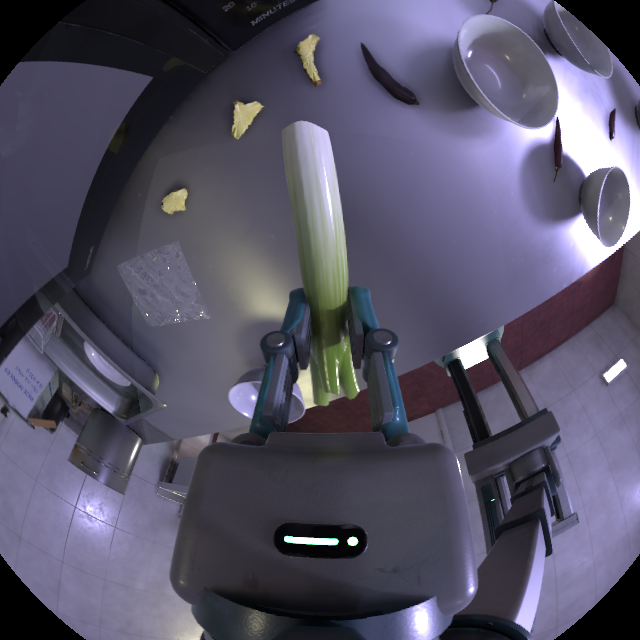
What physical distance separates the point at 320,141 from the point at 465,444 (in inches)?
84.09

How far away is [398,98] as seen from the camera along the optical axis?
0.137 meters

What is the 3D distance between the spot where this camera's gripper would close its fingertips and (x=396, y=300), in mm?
161

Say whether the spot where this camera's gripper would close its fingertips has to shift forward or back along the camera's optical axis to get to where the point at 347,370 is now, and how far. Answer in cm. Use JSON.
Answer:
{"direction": "forward", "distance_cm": 2.9}

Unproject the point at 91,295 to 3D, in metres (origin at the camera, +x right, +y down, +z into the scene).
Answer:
(-0.397, -0.043, 0.279)

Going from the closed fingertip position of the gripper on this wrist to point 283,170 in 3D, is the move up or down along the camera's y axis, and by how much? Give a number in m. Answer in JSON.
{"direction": "up", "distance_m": 0.137}

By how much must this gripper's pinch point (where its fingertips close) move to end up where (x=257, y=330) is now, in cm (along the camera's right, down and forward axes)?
(-8.8, 1.5, 17.1)

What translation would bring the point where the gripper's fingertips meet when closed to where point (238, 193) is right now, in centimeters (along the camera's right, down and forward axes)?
(-8.5, -12.3, 6.6)

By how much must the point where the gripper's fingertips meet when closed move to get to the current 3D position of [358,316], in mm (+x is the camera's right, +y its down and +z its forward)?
(13, -1, -21)

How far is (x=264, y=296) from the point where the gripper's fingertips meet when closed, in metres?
0.158

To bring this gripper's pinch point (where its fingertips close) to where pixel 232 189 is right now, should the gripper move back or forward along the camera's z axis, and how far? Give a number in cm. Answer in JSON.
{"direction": "forward", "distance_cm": 6.3}

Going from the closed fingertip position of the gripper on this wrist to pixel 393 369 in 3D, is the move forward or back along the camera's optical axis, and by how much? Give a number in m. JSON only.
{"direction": "back", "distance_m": 0.040}

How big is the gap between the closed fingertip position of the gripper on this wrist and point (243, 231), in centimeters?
15.3

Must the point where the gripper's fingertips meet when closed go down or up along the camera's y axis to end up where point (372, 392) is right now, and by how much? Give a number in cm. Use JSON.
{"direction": "down", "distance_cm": 3.1}

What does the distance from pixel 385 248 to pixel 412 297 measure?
0.072 m

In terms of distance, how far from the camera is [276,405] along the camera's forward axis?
0.080m

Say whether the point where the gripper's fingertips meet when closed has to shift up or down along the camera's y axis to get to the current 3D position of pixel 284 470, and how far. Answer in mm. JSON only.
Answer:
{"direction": "down", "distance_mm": 36}

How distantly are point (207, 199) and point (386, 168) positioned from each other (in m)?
0.178

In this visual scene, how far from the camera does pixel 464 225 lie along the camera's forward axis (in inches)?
8.22

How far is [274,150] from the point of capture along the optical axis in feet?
0.580
